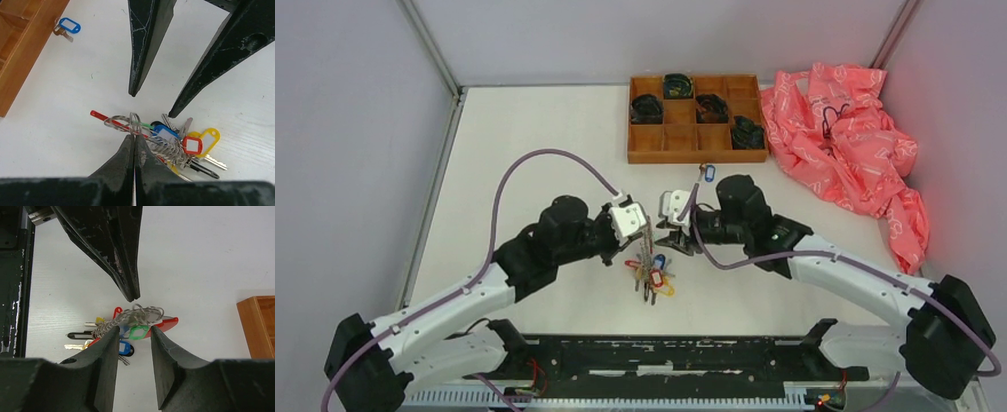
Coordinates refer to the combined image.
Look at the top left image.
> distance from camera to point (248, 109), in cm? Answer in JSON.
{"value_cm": 29.7}
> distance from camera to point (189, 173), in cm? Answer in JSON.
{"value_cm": 28.5}
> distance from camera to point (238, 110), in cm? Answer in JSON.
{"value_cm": 29.9}
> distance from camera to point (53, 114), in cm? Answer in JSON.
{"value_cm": 35.4}
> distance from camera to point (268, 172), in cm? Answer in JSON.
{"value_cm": 26.8}
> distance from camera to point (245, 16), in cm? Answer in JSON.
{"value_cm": 7.8}
